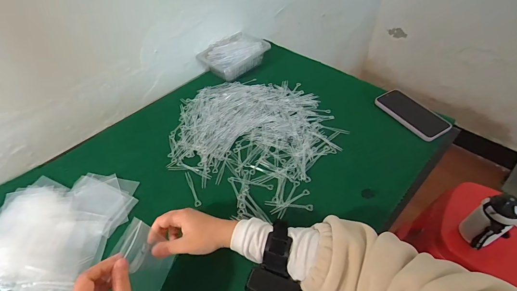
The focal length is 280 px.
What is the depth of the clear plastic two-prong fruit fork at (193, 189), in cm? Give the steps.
Edges: (187, 171), (198, 206)
Physical span: about 7.3 cm
Span in the image = sqrt((198 - 187)^2 + (206 - 171)^2) = 37 px
Depth = focal length * physical span / span in the image = 280 * 7.3 / 37 = 55.2 cm
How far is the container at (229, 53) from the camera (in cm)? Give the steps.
Edges: (211, 71), (263, 39)
Physical span: about 17.5 cm
Span in the image = sqrt((263 - 211)^2 + (71 - 39)^2) = 61 px
Depth = focal length * physical span / span in the image = 280 * 17.5 / 61 = 80.3 cm
